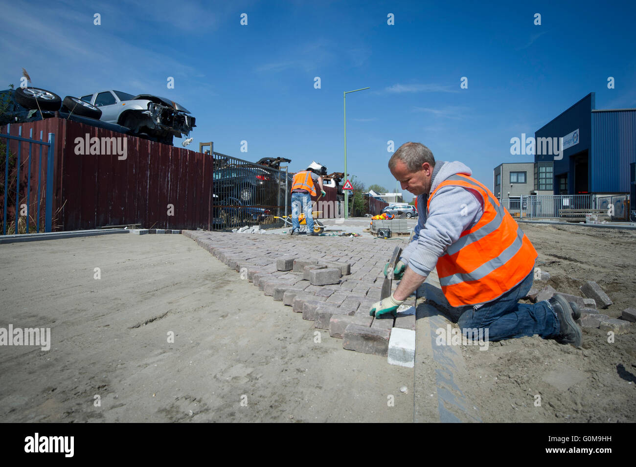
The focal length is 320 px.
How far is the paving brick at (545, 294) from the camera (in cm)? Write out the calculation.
Edges: (535, 301), (554, 288)
Actual size ≈ 21.5 cm
Size in the image = √((554 − 535)² + (301 − 288)²) = 23 px
Distance from the camera = focal length × actual size ÷ size in the image = 320 × 21.5 ÷ 23 = 299.1 cm
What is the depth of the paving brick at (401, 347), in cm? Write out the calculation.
Edges: (401, 328), (401, 366)
Actual size ≈ 24.9 cm
Size in the image = 366 − 328 = 38 px
Distance from the camera = focal length × actual size ÷ size in the image = 320 × 24.9 ÷ 38 = 209.7 cm
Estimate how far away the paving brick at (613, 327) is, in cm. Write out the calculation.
Edges: (600, 322), (629, 329)
Actual size ≈ 23.1 cm
Size in the image = √((629 − 600)² + (329 − 322)²) = 30 px
Distance from the camera = focal length × actual size ÷ size in the image = 320 × 23.1 ÷ 30 = 246.4 cm
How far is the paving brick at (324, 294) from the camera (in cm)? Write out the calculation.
Edges: (322, 300), (333, 289)
Actual size ≈ 15.4 cm
Size in the image = √((333 − 322)² + (300 − 289)²) = 16 px
Distance from the camera = focal length × actual size ÷ size in the image = 320 × 15.4 ÷ 16 = 308.0 cm
